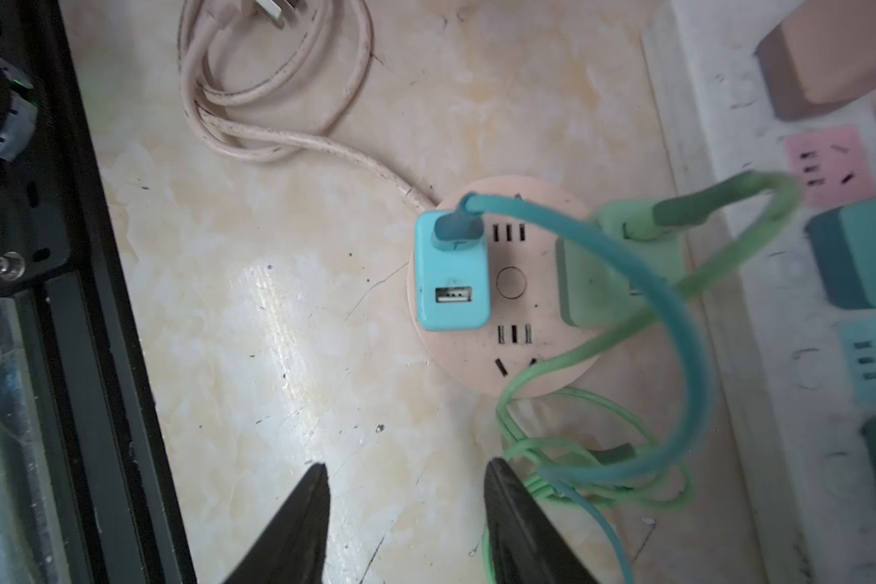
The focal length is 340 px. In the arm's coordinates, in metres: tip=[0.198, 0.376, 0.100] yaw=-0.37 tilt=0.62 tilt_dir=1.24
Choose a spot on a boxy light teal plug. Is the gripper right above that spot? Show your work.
Boxy light teal plug: at (451, 270)
Going straight down, the gripper lands at: (414, 417)
Error right in the image ≈ 0.013 m
Error up in the image ≈ 0.060 m
Image right, in the arm's axes = (cos(yaw), sin(yaw)) = (cos(-0.37), sin(-0.37)) = (0.932, -0.362)
Image up, in the arm's axes = (-sin(yaw), cos(yaw)) = (0.362, 0.932)
Move = error right × image right + error up × image up = 0.013 × (0.932, -0.362) + 0.060 × (0.362, 0.932) = (0.034, 0.051) m
New position = tip + move = (0.198, 0.376) + (0.034, 0.051) = (0.232, 0.427) m
Length of the move = √(0.034² + 0.051²) = 0.061 m
Lined up (within 0.02 m)? 0.061 ≥ 0.02, so no
